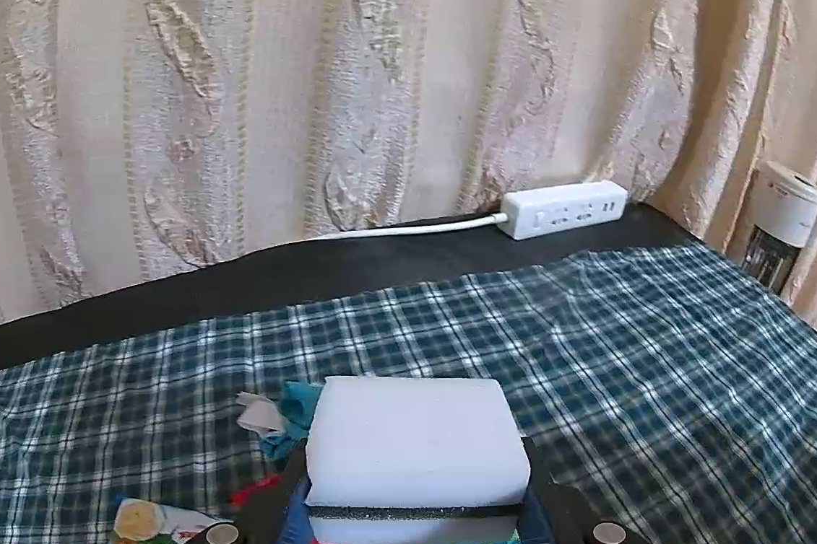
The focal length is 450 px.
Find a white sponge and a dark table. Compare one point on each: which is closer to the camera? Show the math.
White sponge: at (413, 439), depth: about 10.3 cm
Dark table: at (142, 302), depth: about 35.8 cm
Comparison: 10.3 < 35.8
Closer to the camera: white sponge
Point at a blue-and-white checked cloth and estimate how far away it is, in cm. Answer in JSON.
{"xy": [597, 345], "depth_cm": 33.6}
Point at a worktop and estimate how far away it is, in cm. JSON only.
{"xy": [633, 345], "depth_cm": 33.6}
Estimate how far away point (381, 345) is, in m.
0.329
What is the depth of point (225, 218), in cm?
37.7
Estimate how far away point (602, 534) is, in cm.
7.4
